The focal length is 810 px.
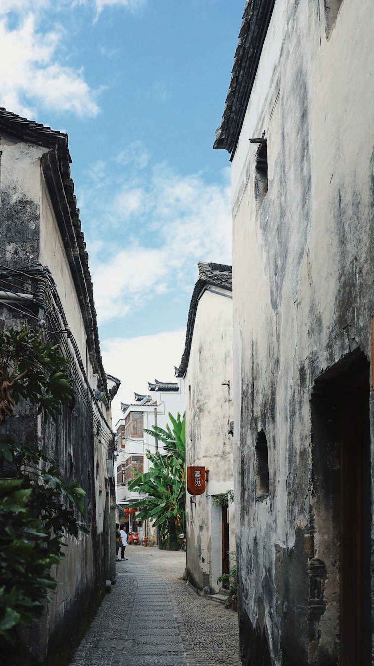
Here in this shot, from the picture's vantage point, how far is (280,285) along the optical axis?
7807 millimetres

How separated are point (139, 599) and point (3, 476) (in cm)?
1166

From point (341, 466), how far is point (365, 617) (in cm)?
109

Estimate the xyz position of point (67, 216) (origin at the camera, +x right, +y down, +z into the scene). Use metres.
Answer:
(-1.48, -1.44, 9.98)

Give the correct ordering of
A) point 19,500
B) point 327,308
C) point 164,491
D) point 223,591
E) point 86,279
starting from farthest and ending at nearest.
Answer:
point 164,491 > point 223,591 > point 86,279 > point 327,308 > point 19,500

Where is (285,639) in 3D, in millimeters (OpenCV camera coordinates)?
(843, 2626, 7075)

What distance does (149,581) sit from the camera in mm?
22996

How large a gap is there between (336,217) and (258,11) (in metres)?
4.13

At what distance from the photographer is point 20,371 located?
261 inches

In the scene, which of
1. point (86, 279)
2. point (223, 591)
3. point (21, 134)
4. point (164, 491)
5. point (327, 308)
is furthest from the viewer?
point (164, 491)

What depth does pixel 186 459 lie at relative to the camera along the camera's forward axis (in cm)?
2477

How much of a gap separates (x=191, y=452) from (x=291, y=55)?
1672 centimetres

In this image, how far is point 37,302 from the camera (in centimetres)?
793

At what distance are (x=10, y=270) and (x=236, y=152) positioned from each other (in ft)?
15.6

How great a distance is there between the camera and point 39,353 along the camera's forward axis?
6537 mm

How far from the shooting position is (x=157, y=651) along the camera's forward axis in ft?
36.0

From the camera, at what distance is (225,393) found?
19.0 m

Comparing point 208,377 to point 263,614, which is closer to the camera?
point 263,614

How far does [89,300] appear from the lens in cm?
1437

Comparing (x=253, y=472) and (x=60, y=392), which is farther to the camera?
(x=253, y=472)

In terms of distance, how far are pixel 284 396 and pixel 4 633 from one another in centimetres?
453

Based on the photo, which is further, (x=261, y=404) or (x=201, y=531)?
(x=201, y=531)

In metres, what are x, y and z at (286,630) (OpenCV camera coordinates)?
(0.85, 2.55, 7.06)
